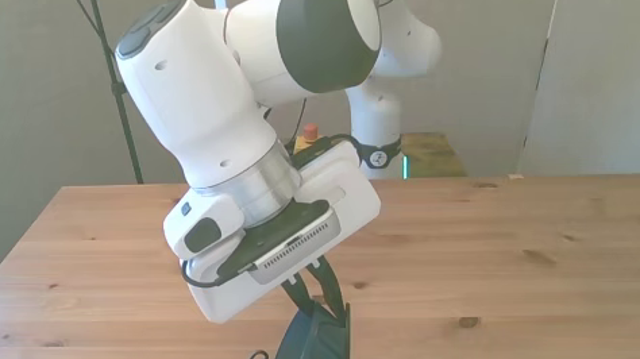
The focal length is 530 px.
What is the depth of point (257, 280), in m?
0.494
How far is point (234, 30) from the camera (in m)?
0.445
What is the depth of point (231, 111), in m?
0.410
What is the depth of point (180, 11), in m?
0.386
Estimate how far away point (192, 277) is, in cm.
46.5
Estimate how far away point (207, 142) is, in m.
0.413
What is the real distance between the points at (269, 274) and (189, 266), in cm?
7.7
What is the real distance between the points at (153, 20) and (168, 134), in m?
0.083
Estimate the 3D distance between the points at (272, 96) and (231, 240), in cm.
13.1
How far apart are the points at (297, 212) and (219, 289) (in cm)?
10.0
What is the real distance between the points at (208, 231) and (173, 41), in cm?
15.3
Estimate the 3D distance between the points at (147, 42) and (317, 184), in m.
0.187
